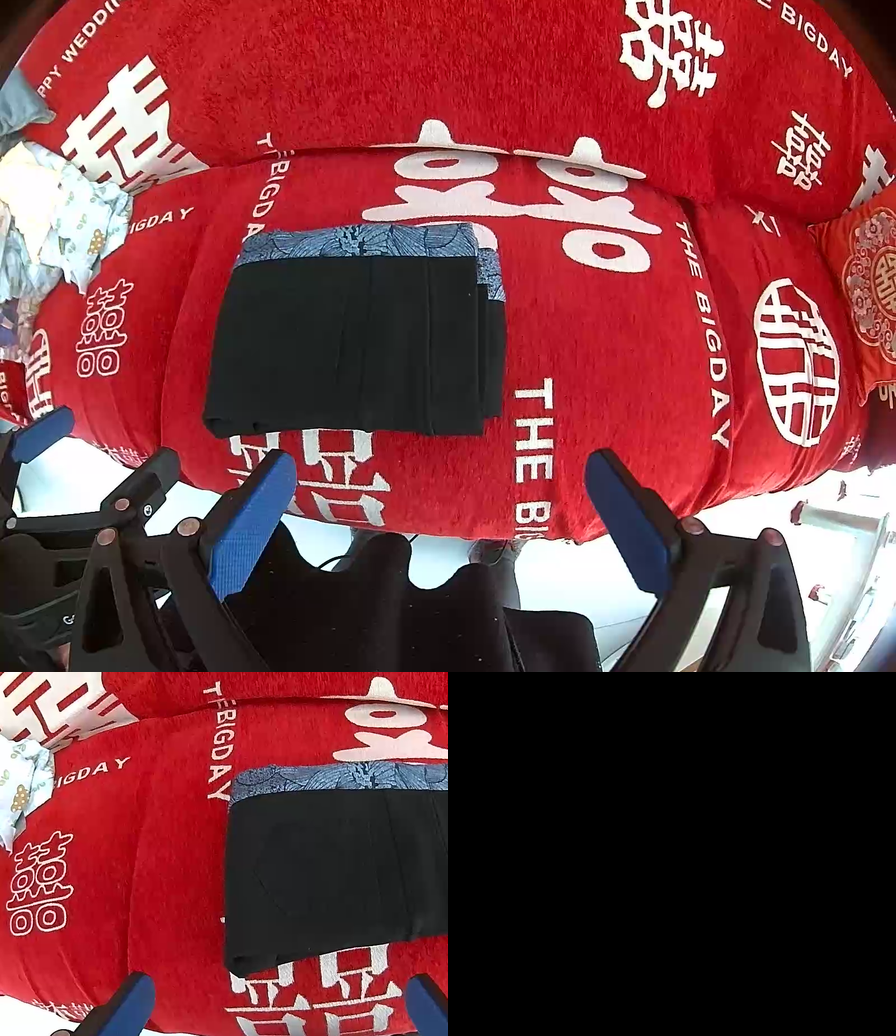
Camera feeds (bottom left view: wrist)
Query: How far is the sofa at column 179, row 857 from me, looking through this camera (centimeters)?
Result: Its depth is about 40.5 cm.
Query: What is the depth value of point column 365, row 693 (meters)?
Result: Point column 365, row 693 sits about 0.369 m away.
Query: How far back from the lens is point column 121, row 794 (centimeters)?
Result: The depth is 48.4 cm.
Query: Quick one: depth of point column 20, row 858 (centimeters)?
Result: Roughly 49.2 cm.
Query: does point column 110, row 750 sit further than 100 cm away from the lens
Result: No.
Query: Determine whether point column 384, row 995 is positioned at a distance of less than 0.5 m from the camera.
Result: Yes.
